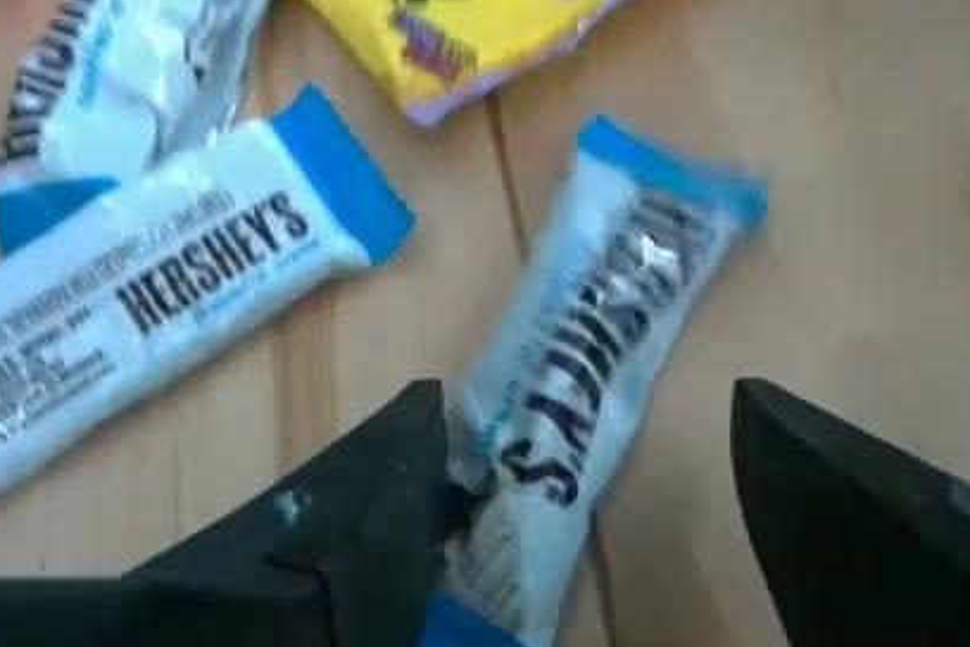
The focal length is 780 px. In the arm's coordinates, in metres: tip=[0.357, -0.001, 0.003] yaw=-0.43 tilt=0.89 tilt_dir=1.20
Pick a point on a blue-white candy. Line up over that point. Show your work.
Blue-white candy: pixel (609, 331)
Going straight down, the gripper lands at: (612, 425)
Error right in the picture ≈ 0.000 m
Error up in the picture ≈ 0.012 m
Picture right, in the arm's axes = (cos(yaw), sin(yaw)) = (cos(-0.43), sin(-0.43)) = (0.909, -0.417)
Picture up, in the arm's axes = (-sin(yaw), cos(yaw)) = (0.417, 0.909)
Move = error right × picture right + error up × picture up = 0.000 × (0.909, -0.417) + 0.012 × (0.417, 0.909) = (0.005, 0.011) m
Target = tip + move = (0.357, -0.001) + (0.005, 0.011) = (0.362, 0.010) m
Distance to move = √(0.005² + 0.011²) = 0.012 m
Lined up to begin with (within 0.02 m)? 0.012 < 0.02, so yes
